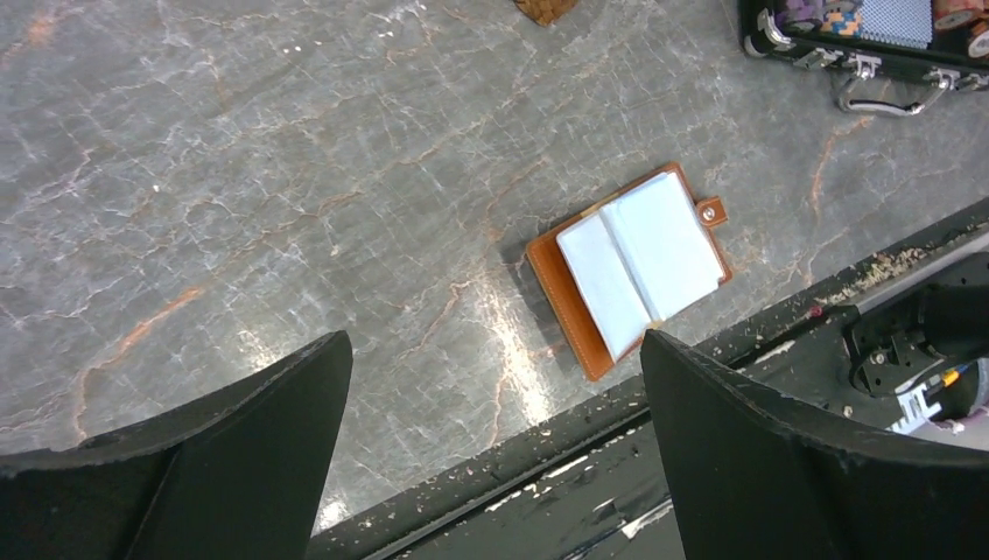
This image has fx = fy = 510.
the card holder seen at (544, 251) forward offset from the gripper tips along the approach axis	5.7in
gripper lateral delta to the card holder seen at (544, 251)	right by 1.2in
